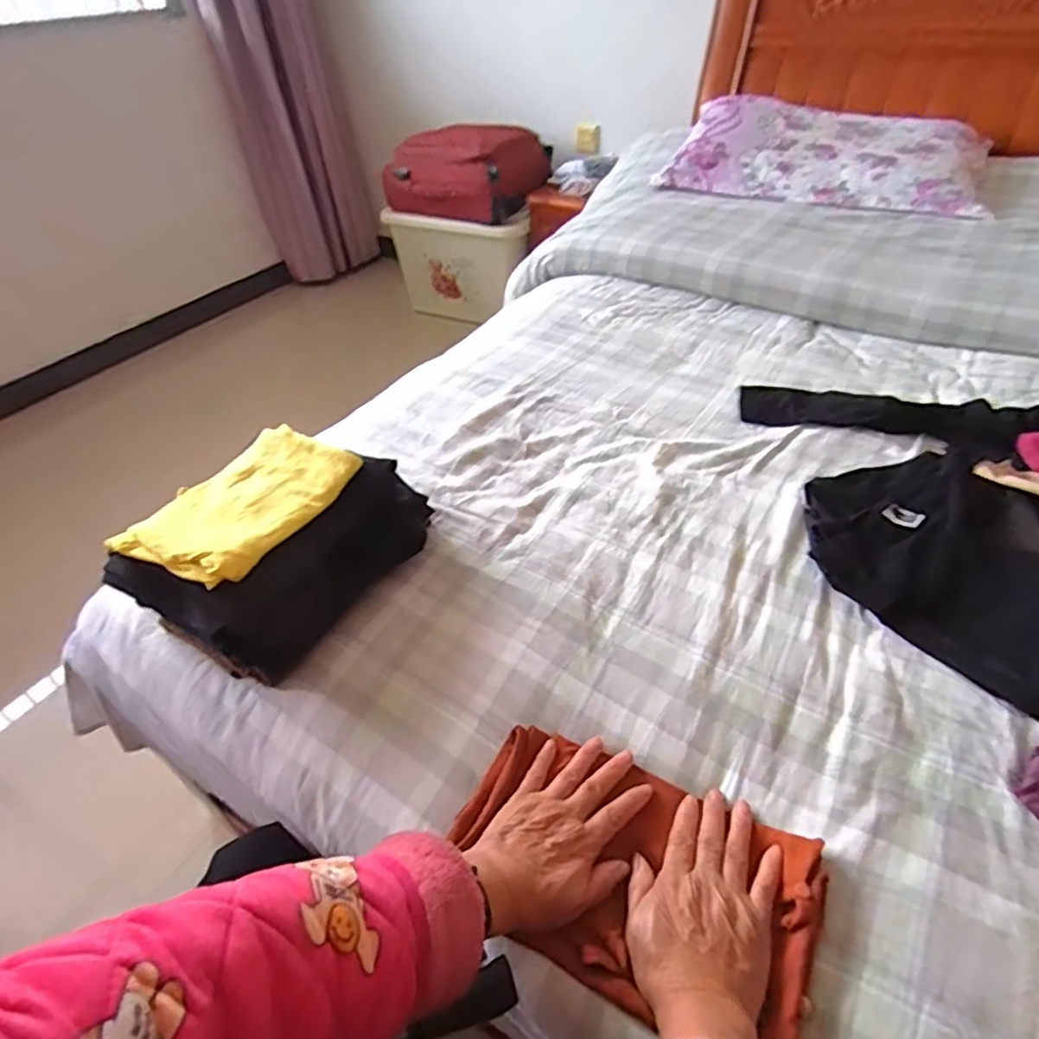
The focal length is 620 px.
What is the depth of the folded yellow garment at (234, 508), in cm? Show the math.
Opposite edges: (106, 547), (362, 461)
Actual size ≈ 28.1 cm
Size in the image = √((362 - 106)² + (547 - 461)²) = 270 px
Depth = focal length × actual size / size in the image = 620 × 28.1 / 270 = 64.5 cm
